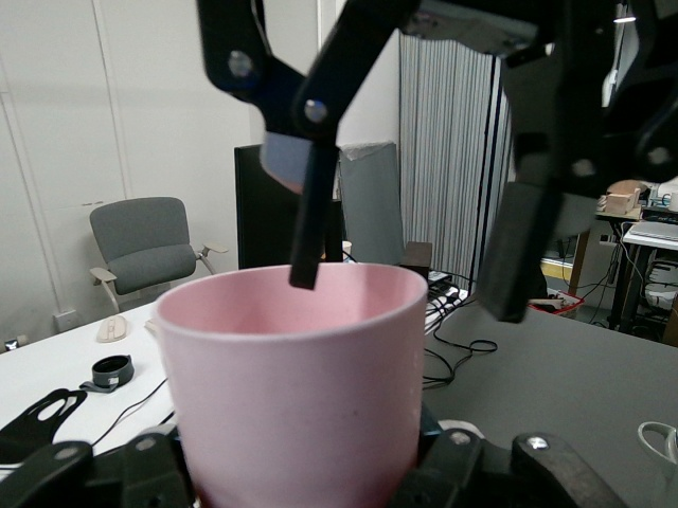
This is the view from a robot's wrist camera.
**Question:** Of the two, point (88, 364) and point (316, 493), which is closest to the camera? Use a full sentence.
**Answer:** Of point (316, 493) and point (88, 364), the one nearer the lens is point (316, 493).

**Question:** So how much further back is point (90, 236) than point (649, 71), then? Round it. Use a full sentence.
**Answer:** Along the depth axis, point (90, 236) lies beyond point (649, 71) by 190 cm.

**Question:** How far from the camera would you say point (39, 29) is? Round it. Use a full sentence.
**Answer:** Seen from the camera, point (39, 29) lies at a depth of 172 cm.

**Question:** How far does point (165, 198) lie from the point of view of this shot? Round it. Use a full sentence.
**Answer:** The camera is separated from point (165, 198) by 212 cm.

